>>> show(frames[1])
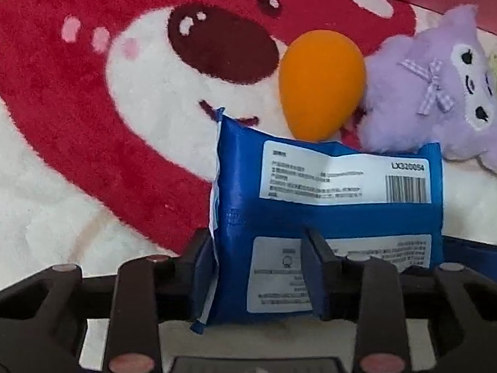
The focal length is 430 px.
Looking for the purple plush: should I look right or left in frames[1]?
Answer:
Right.
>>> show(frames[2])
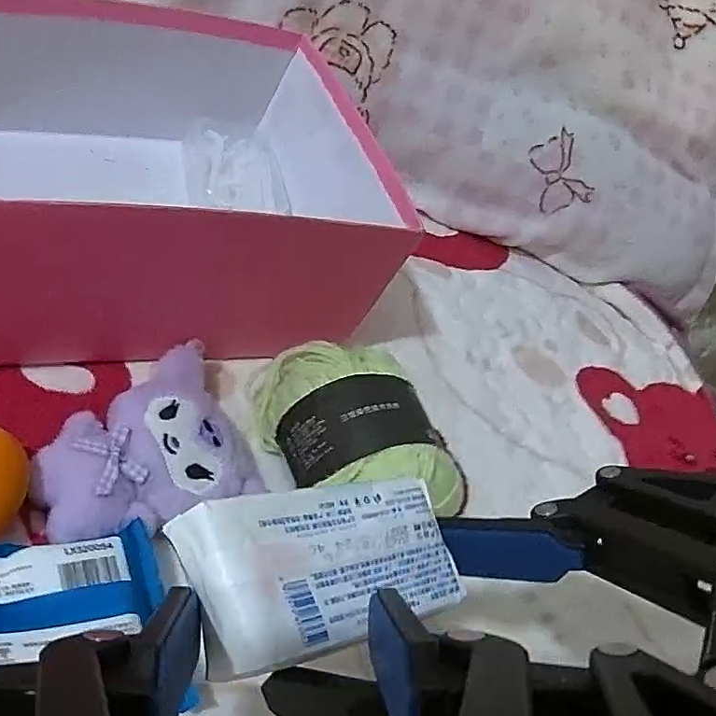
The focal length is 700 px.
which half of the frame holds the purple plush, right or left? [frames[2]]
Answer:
Left.
